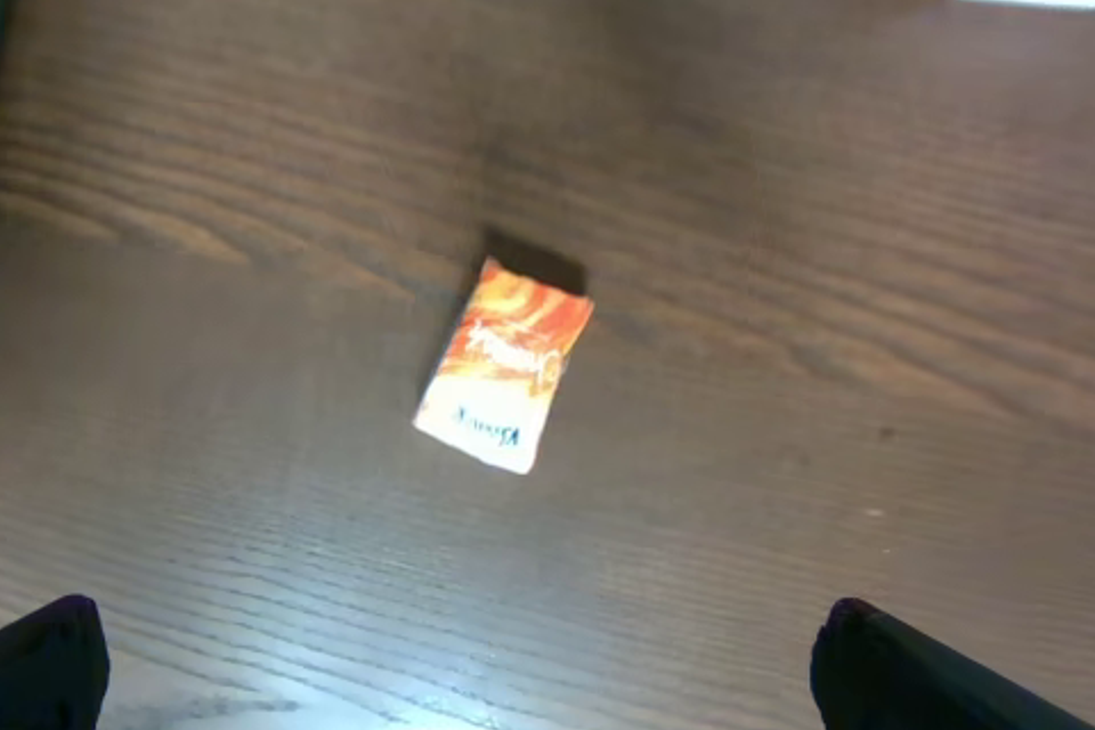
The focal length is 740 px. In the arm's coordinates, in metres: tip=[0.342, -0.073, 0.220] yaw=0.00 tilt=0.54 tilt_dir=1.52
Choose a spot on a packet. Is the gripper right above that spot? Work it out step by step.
Packet: at (521, 327)
Where the gripper would land: (439, 497)
Gap right in the picture ≈ 0.031 m
Gap up in the picture ≈ 0.069 m
Picture right, in the arm's axes = (cos(yaw), sin(yaw)) = (cos(0.00), sin(0.00)) = (1.000, 0.000)
Picture up, in the arm's axes = (-sin(yaw), cos(yaw)) = (0.000, 1.000)
Move = gap right × picture right + gap up × picture up = 0.031 × (1.000, 0.000) + 0.069 × (0.000, 1.000) = (0.031, 0.069) m
New position = tip + move = (0.342, -0.073) + (0.031, 0.069) = (0.373, -0.004) m
Length of the move = √(0.031² + 0.069²) = 0.076 m
Lined up (within 0.02 m)? 0.076 ≥ 0.02, so no
